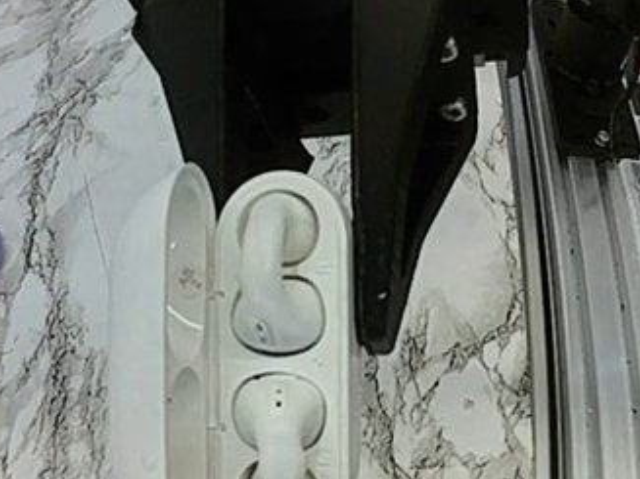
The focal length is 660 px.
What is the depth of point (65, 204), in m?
0.424
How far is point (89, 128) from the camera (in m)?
0.468
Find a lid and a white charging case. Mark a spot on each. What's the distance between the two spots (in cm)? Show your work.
Lid: pixel (163, 261), depth ≈ 10.0 cm
White charging case: pixel (179, 364), depth ≈ 10.0 cm
Difference in the image plane ≈ 1.6 cm
Depth difference = 10.0 - 10.0 = 0.0 cm
Distance = sqrt(difference in the image plane^2 + depth difference^2) = sqrt(1.6^2 + 0.0^2) = 1.6 cm
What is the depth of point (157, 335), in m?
0.098
